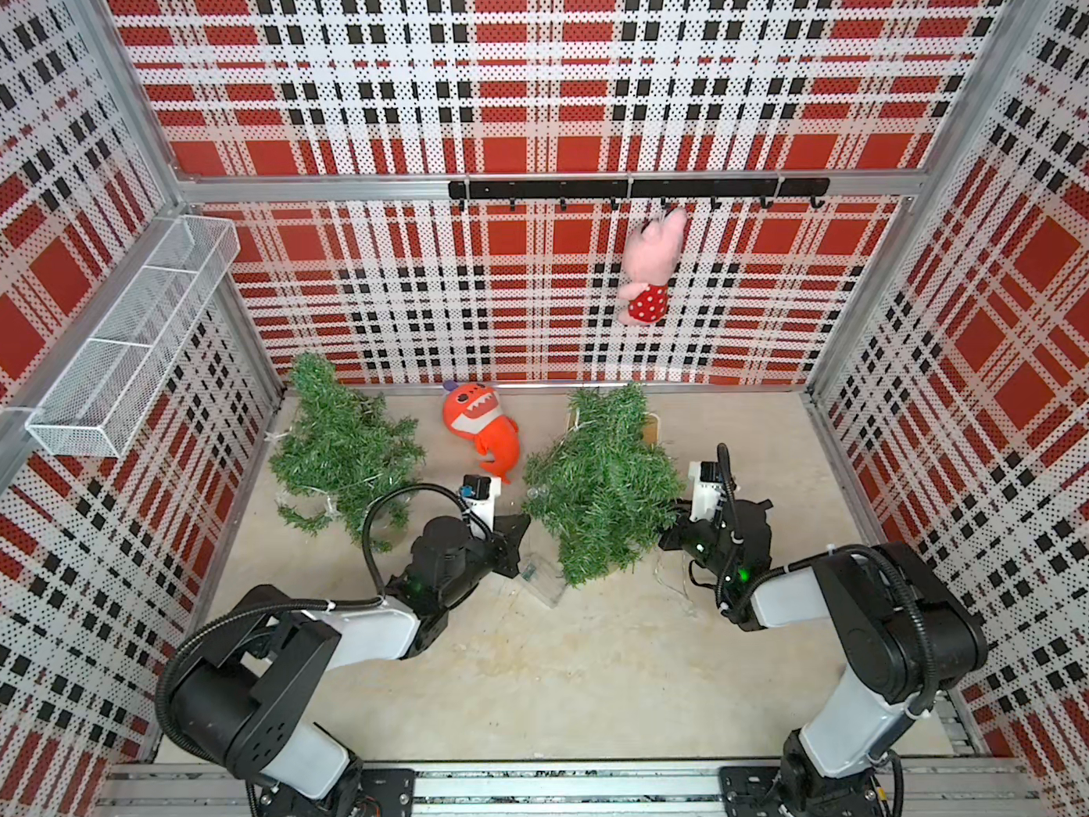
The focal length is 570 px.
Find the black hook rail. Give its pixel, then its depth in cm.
(764, 188), 90.0 cm
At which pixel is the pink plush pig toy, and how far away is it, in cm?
(649, 266), 95.3 cm
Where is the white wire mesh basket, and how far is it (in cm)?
(189, 259), 90.0 cm
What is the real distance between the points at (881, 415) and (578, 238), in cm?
65.2
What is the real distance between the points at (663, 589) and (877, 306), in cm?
67.1
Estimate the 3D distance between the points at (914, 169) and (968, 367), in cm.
33.0
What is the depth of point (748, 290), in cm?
110.8
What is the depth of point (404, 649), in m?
0.647
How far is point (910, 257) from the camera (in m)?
0.984
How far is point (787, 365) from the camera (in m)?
1.243
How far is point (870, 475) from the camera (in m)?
1.102
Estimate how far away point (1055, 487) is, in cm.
72.2
